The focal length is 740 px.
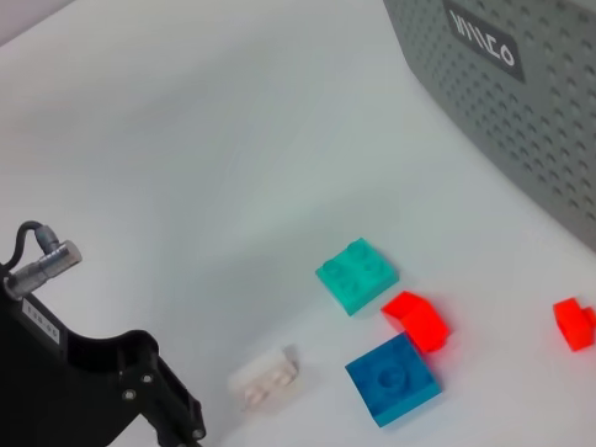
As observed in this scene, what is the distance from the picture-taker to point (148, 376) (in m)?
0.29

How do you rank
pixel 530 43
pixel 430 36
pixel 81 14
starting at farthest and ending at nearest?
1. pixel 81 14
2. pixel 430 36
3. pixel 530 43

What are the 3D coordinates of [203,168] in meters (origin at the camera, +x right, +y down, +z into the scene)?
(-0.063, -0.037, 0.498)

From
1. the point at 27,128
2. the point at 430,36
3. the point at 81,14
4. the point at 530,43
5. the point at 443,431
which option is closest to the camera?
the point at 530,43

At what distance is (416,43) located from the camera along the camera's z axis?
1.326 ft

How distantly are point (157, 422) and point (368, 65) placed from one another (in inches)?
11.15

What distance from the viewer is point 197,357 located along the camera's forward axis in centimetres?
39.8

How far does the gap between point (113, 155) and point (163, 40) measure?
13.1 centimetres

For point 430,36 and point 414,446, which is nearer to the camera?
point 414,446

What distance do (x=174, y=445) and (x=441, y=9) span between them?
0.22 meters

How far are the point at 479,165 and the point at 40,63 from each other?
45.9cm

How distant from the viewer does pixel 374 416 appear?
0.32 m

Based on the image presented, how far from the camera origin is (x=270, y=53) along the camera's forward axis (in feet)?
1.81

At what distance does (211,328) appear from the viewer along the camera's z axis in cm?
40.7

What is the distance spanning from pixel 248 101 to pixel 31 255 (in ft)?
0.60

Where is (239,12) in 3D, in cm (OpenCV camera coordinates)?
(-4.7, -17.0, 60.5)

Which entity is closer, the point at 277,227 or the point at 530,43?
the point at 530,43

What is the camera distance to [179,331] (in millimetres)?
415

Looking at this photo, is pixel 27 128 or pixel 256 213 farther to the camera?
pixel 27 128

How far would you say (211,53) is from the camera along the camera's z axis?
22.99 inches

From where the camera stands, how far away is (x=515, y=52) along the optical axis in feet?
0.93

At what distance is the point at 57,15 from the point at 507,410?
0.61m

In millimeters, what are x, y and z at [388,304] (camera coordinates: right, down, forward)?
(43, 39, 358)
